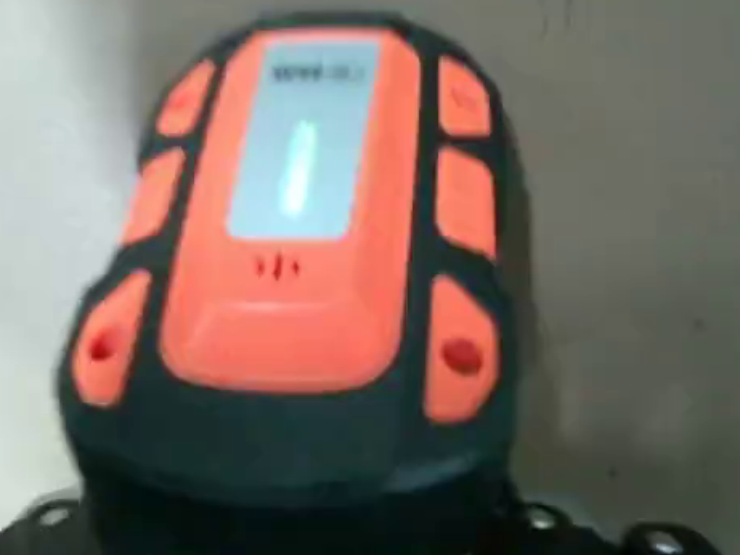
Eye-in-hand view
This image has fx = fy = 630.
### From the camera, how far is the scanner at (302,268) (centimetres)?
8.9 centimetres

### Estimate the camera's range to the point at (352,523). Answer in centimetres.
7.8 centimetres

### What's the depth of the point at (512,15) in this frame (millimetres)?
134 millimetres

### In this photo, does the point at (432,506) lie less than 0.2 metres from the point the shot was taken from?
Yes

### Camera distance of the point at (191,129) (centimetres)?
10.8 centimetres

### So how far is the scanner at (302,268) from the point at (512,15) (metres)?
0.083 metres

